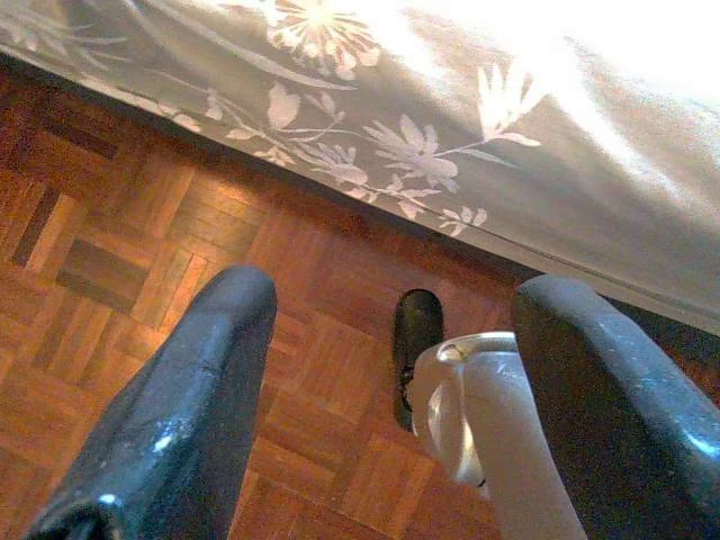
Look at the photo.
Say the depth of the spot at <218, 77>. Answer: ~0.353m.
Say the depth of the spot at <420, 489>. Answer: ~0.666m.
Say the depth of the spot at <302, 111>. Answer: ~0.359m.
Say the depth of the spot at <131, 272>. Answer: ~0.687m.
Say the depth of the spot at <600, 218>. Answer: ~0.321m.
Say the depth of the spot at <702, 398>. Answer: ~0.060m.
